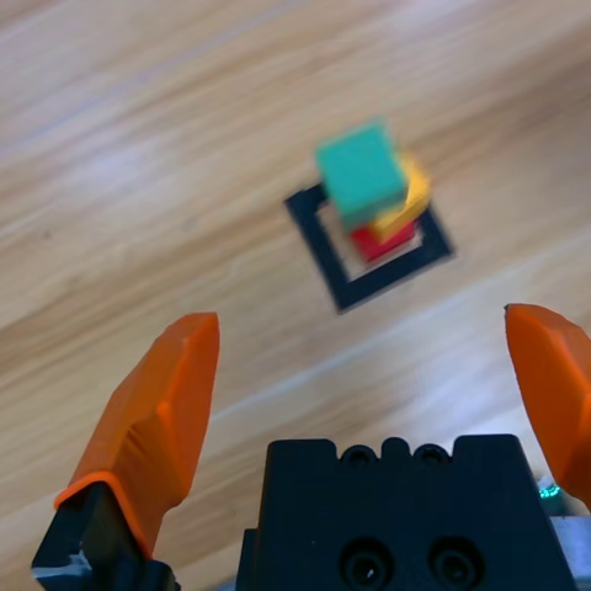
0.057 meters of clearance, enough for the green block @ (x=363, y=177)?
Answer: Yes
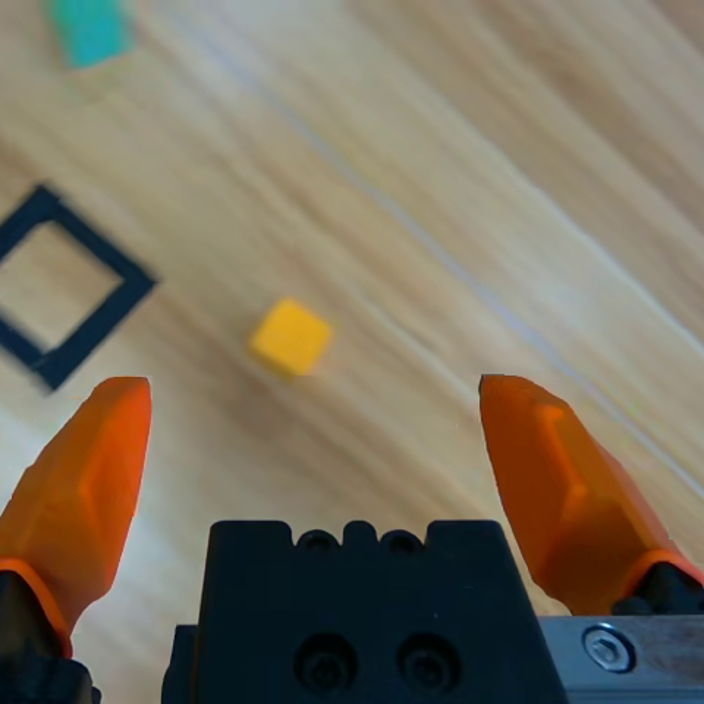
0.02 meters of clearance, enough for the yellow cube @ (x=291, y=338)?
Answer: No
